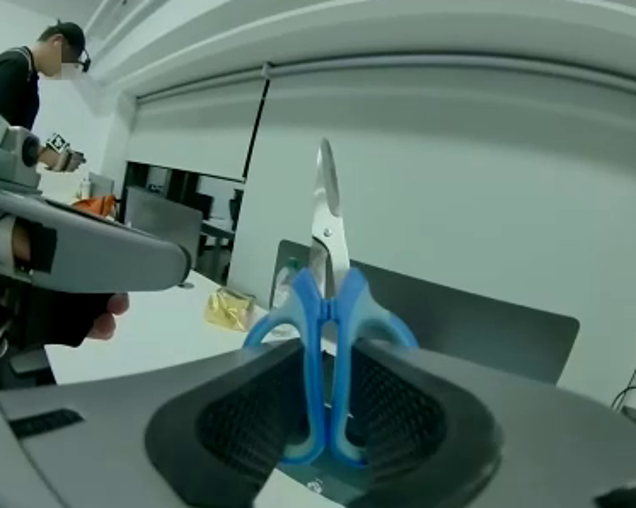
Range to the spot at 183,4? 39.3 inches
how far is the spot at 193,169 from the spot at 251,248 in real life 27.5 inches
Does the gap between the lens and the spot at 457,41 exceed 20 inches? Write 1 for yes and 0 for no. 1
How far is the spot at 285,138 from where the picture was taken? 43.6 inches
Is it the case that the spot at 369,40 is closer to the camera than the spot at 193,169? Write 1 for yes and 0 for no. 1
